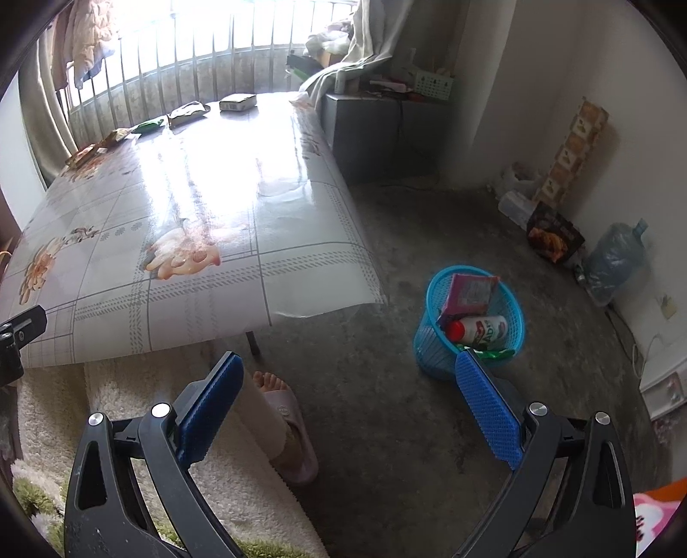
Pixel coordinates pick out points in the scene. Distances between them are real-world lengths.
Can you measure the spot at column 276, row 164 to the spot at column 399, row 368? 22.5 inches.
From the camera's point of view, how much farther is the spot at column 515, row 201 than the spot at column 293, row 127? 28.8 inches.
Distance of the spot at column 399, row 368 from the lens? 26.3 inches.
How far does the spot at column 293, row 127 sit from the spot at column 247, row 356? 21.6 inches.
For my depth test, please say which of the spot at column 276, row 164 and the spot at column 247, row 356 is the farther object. The spot at column 247, row 356.
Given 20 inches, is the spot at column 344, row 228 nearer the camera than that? Yes.
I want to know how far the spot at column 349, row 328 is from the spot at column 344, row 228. 19.9 inches.
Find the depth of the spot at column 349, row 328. 28.5 inches.
